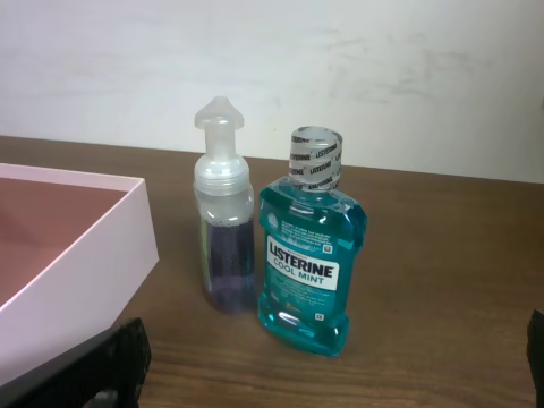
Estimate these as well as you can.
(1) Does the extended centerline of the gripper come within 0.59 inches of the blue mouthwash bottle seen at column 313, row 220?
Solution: no
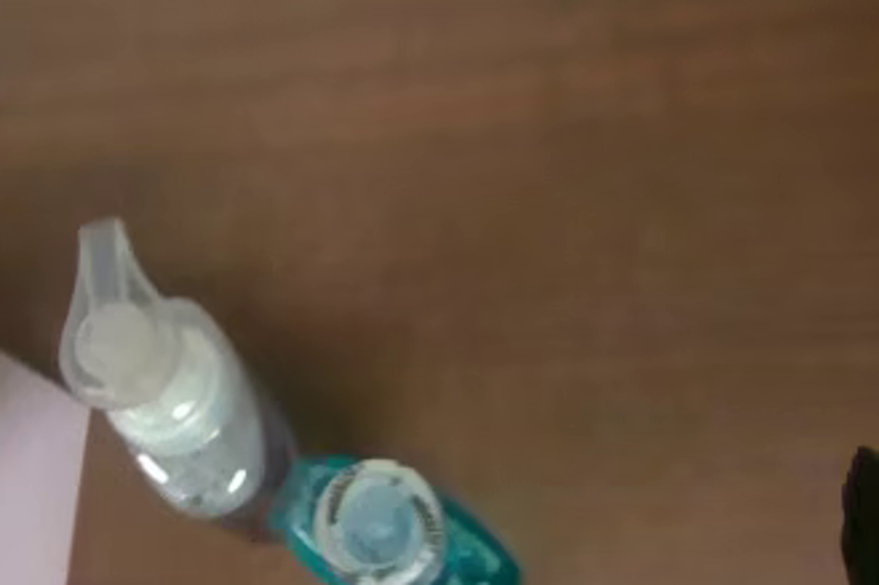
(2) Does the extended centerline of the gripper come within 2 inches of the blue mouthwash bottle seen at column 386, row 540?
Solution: no
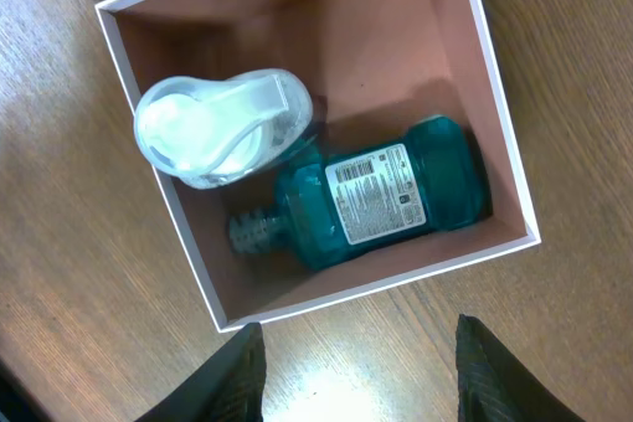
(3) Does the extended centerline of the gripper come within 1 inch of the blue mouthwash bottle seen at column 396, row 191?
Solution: no
